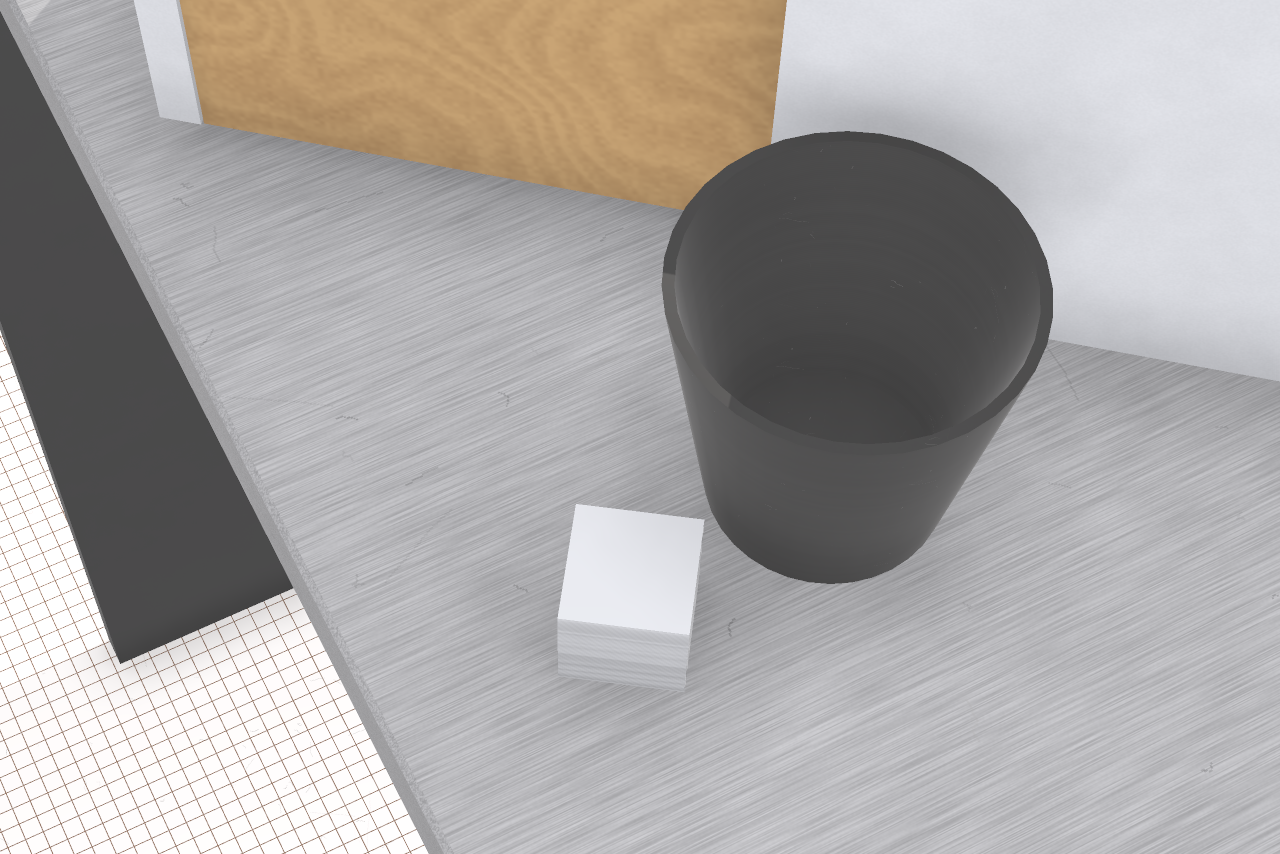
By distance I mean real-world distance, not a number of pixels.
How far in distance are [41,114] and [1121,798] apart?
75.3 cm

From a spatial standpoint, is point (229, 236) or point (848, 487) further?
point (229, 236)

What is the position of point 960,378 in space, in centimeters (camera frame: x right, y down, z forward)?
(8.2, -1.2, 63.8)

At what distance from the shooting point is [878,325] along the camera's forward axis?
2.142ft

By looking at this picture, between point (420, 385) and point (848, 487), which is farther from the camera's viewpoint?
point (420, 385)

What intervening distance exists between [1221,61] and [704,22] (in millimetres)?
128

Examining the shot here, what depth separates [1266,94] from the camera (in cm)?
58.4

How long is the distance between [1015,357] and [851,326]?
6.9 cm

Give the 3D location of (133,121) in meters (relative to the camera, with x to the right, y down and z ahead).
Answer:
(-0.145, -0.087, 0.715)

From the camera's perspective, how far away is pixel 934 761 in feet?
2.03

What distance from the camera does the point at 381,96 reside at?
0.68m

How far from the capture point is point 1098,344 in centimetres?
68.2

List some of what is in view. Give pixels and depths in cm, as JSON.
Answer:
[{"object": "cup", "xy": [848, 343], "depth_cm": 66.1}]

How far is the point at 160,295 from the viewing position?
0.69 m

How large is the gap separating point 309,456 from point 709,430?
123 mm

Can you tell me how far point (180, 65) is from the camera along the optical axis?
68.1 centimetres

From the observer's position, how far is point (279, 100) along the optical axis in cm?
68.9

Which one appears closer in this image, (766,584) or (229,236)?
(766,584)
